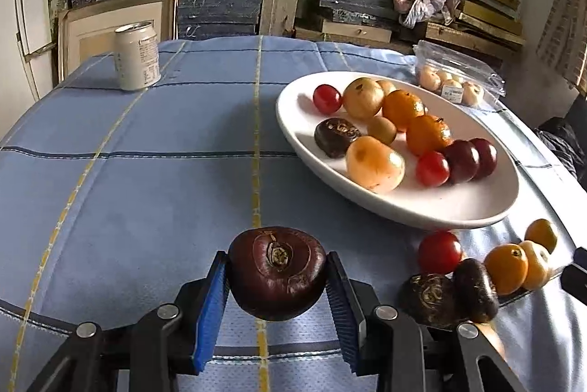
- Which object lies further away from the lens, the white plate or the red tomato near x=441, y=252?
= white plate
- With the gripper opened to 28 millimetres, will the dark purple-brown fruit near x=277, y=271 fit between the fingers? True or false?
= False.
